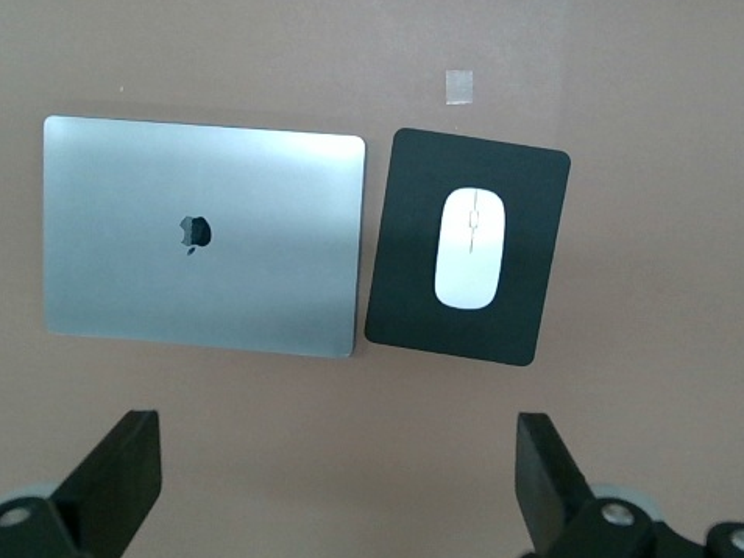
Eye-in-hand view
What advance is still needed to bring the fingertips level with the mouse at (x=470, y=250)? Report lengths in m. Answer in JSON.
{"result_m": 0.398}
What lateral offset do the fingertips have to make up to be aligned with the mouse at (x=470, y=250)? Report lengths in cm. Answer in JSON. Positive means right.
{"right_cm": 9.6}
